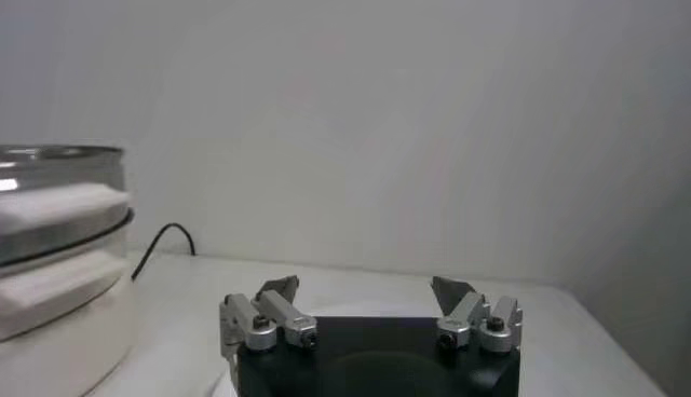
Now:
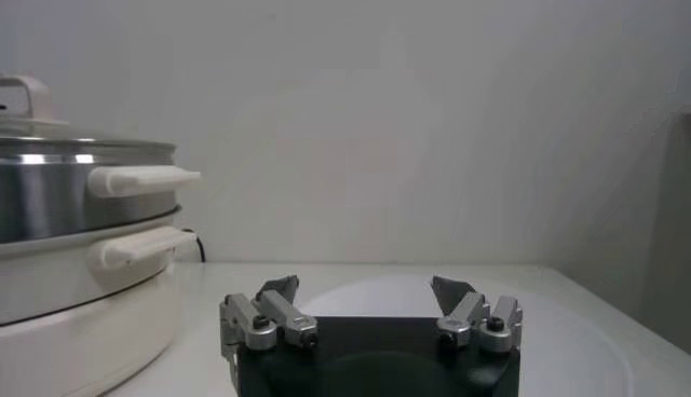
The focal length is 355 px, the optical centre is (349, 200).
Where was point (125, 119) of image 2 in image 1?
[113, 102]
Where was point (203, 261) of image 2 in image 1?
[193, 254]
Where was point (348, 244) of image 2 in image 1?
[341, 246]
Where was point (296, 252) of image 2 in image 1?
[286, 252]
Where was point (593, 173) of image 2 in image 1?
[632, 183]
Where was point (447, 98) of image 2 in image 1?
[459, 88]
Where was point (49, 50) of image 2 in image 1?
[34, 26]
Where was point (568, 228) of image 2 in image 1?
[594, 245]
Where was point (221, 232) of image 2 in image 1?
[210, 225]
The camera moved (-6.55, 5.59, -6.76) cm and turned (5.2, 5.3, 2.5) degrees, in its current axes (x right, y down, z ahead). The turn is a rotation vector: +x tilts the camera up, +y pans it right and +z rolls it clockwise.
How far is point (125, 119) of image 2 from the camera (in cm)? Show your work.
In image 1: (113, 102)
Lens distortion: small
Corrected for the turn = (113, 102) rotated by (-5.2, -5.3, -2.5) degrees = (64, 142)
Disparity in x = 64 - 125 = -61 px
Pixels from centre = 64 - 349 = -285 px
Depth = (focal length * move right - pixels from centre * move ahead) / disparity = (355 * (-6.55) - (-285) * (-6.76)) / (-61) = (-2325.25 - 1926.6) / (-61) = -4251.85 / (-61) = 69.7 cm
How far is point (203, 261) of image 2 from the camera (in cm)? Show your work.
In image 1: (193, 254)
Lens distortion: small
Corrected for the turn = (193, 254) rotated by (-5.2, -5.3, -2.5) degrees = (152, 299)
Disparity in x = 152 - 203 = -51 px
Pixels from centre = 152 - 349 = -197 px
Depth = (focal length * move right - pixels from centre * move ahead) / disparity = (355 * (-6.55) - (-197) * (-6.76)) / (-51) = (-2325.25 - 1331.72) / (-51) = -3656.97 / (-51) = 71.7 cm
